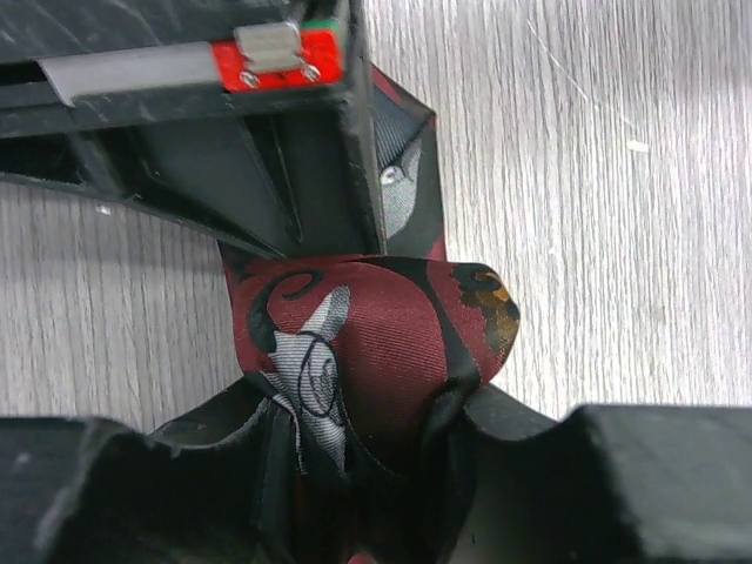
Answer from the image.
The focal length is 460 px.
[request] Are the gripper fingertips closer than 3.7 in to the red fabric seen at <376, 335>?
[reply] Yes.
